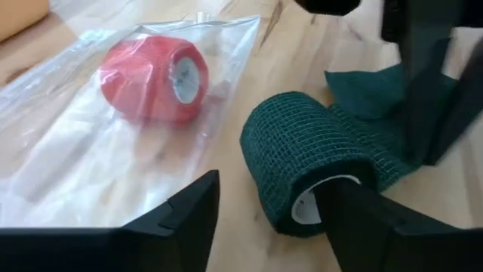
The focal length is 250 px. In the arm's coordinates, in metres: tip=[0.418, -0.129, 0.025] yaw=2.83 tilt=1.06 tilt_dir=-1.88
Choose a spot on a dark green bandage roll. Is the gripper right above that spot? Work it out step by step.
Dark green bandage roll: pixel (303, 166)
Where the gripper would land: (265, 181)
Gap right in the image ≈ 0.013 m
Gap up in the image ≈ -0.005 m (measured parallel to the ground, though from here the point appears above the landing spot)
Image right, in the arm's axes = (cos(yaw), sin(yaw)) = (cos(2.83), sin(2.83)) = (-0.952, 0.307)
Image up, in the arm's axes = (-sin(yaw), cos(yaw)) = (-0.307, -0.952)
Move = gap right × image right + gap up × image up = 0.013 × (-0.952, 0.307) + (-0.005) × (-0.307, -0.952) = (-0.011, 0.009) m
New position = tip + move = (0.418, -0.129) + (-0.011, 0.009) = (0.407, -0.120) m
Length of the move = √((-0.011)² + 0.009²) = 0.014 m
Lined up (within 0.02 m)? 0.014 < 0.02, so yes
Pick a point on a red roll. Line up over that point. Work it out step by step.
Red roll: pixel (155, 79)
Where the gripper would land: (265, 181)
Gap right in the image ≈ -0.064 m
Gap up in the image ≈ 0.069 m
Image right, in the arm's axes = (cos(yaw), sin(yaw)) = (cos(2.83), sin(2.83)) = (-0.952, 0.307)
Image up, in the arm's axes = (-sin(yaw), cos(yaw)) = (-0.307, -0.952)
Move = gap right × image right + gap up × image up = -0.064 × (-0.952, 0.307) + 0.069 × (-0.307, -0.952) = (0.040, -0.085) m
New position = tip + move = (0.418, -0.129) + (0.040, -0.085) = (0.458, -0.214) m
Length of the move = √(0.040² + (-0.085)²) = 0.094 m
Lined up already (within 0.02 m)? 0.094 ≥ 0.02, so no
